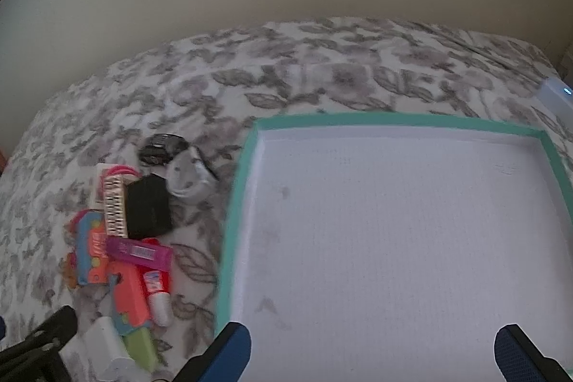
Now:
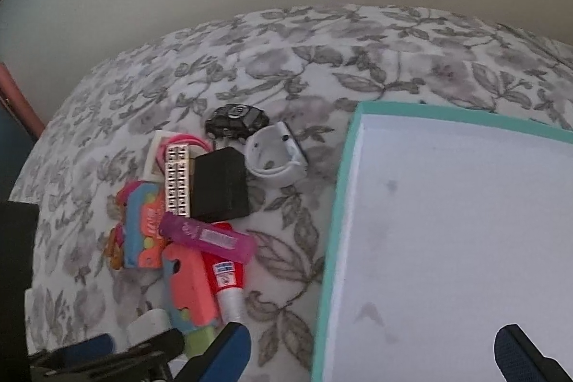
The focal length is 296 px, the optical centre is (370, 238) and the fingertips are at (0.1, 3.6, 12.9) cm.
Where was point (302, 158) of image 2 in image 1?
[211, 177]
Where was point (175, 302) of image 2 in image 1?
[117, 309]
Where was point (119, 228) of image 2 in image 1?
[73, 253]
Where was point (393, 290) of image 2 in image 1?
[285, 284]
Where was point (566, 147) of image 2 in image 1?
[466, 134]
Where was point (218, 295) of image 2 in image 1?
[149, 300]
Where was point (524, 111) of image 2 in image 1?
[424, 105]
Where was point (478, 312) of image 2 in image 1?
[366, 297]
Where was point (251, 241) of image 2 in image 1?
[172, 253]
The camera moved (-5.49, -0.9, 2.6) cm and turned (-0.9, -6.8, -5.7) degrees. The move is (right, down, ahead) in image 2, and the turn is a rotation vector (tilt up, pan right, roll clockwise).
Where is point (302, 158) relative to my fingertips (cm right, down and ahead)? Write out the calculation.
In image 1: (211, 177)
Lens distortion: too large to triangulate
Depth ≈ 21.8 cm
Right of the camera ≈ -5.2 cm
Down from the camera ≈ -6.1 cm
Offset = (right, down, depth) − fingertips = (-5.2, -6.1, 21.8) − (0.1, 3.6, 12.9) = (-5.3, -9.7, 8.9) cm
Would closing now pinch that exact spot? no
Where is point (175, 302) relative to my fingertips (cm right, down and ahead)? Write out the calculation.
In image 1: (117, 309)
Lens distortion: too large to triangulate
Depth ≈ 17.3 cm
Right of the camera ≈ -13.8 cm
Down from the camera ≈ 4.6 cm
Offset = (right, down, depth) − fingertips = (-13.8, 4.6, 17.3) − (0.1, 3.6, 12.9) = (-13.9, 1.0, 4.4) cm
Would closing now pinch that exact spot? no
